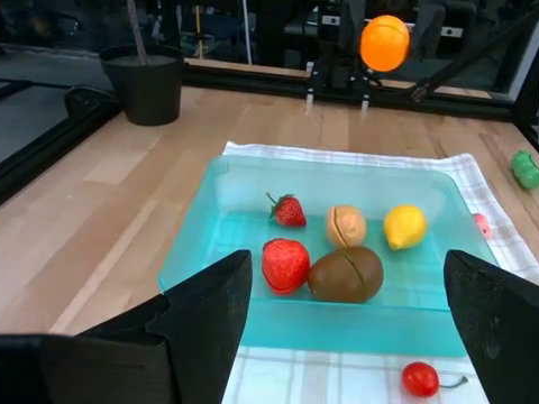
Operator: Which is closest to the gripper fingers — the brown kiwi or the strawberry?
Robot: The brown kiwi.
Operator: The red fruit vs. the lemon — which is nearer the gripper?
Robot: The red fruit.
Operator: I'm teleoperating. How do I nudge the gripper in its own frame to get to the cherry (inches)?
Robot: 2.7 inches right, 5.9 inches down and 4.1 inches forward.
